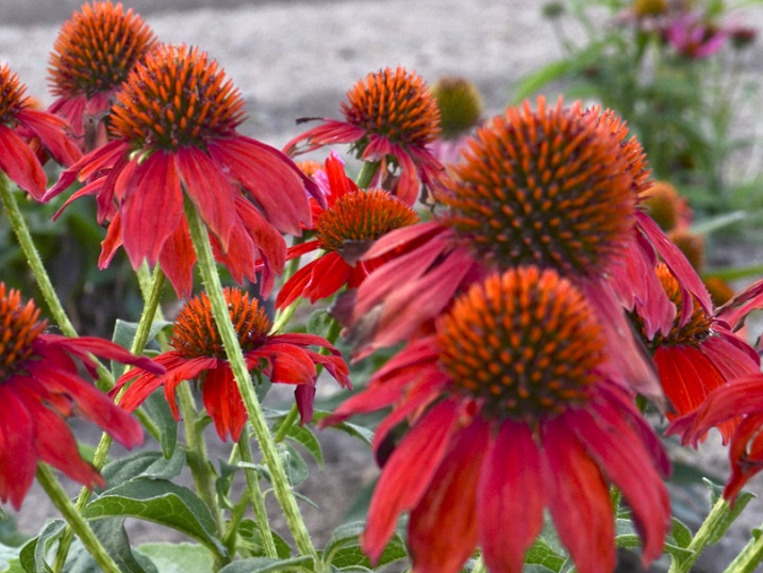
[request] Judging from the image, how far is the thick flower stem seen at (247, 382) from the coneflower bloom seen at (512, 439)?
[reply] roughly 9.3 centimeters
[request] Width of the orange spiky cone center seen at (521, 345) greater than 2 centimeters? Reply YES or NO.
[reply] YES
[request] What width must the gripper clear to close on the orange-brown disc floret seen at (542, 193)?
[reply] 3.9 centimeters
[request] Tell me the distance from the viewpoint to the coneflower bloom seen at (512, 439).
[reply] Roughly 46.9 centimeters.
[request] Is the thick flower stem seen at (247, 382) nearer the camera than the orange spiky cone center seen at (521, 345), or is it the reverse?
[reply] The orange spiky cone center is in front.
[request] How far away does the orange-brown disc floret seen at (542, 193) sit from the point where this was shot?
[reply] About 48.9 centimeters.
